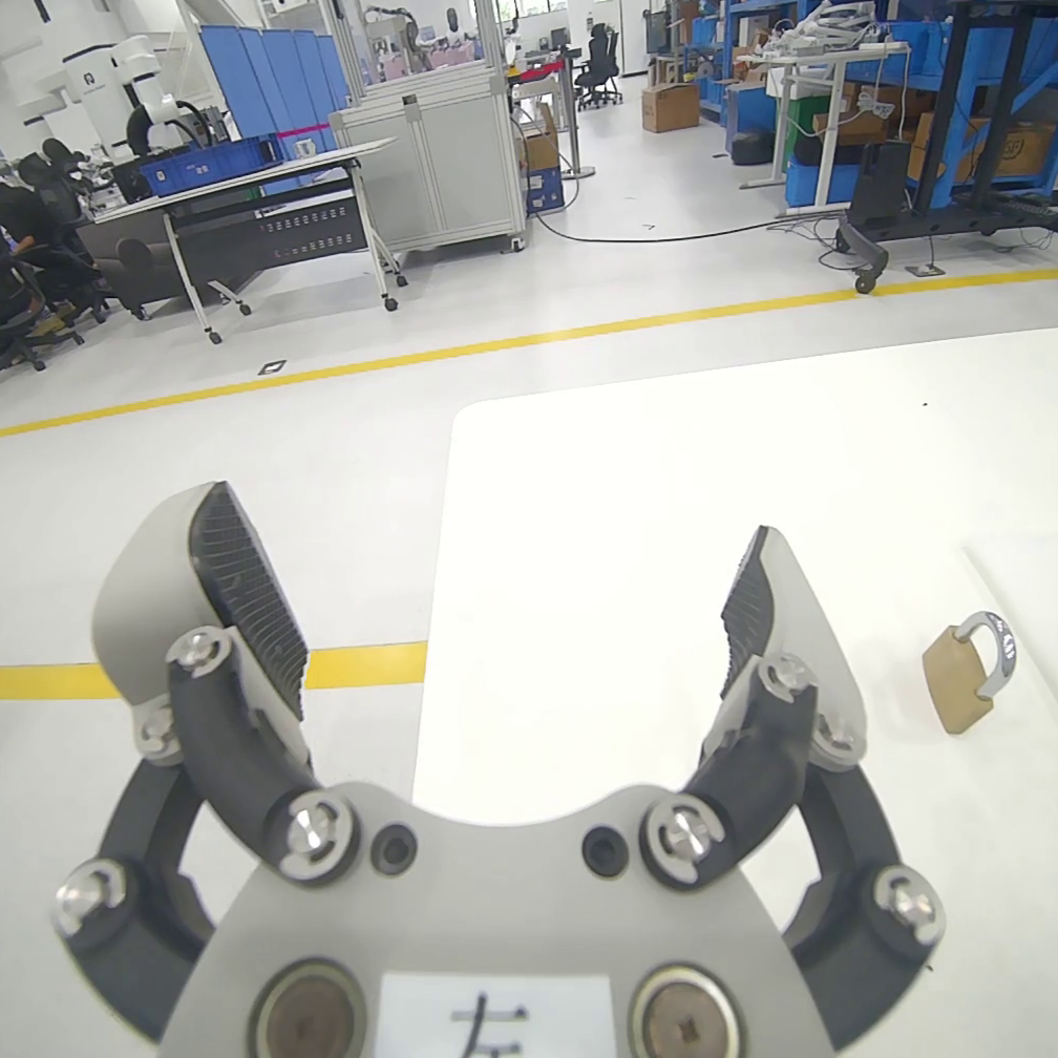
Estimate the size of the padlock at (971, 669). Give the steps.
Actual span ~ 4.2 cm
Opposite edges: (950, 625), (991, 709)
Span in pixels = sqrt((991 - 950)**2 + (709 - 625)**2) = 93 px
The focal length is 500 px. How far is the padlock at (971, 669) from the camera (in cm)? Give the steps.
Distance = focal length * actual span / span in pixels = 500 * 4.2 / 93 = 22.6 cm
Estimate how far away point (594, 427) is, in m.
0.447
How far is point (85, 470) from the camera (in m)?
1.899
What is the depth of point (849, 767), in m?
0.077
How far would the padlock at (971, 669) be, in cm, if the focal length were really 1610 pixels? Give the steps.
Distance = focal length * actual span / span in pixels = 1610 * 4.2 / 93 = 72.7 cm
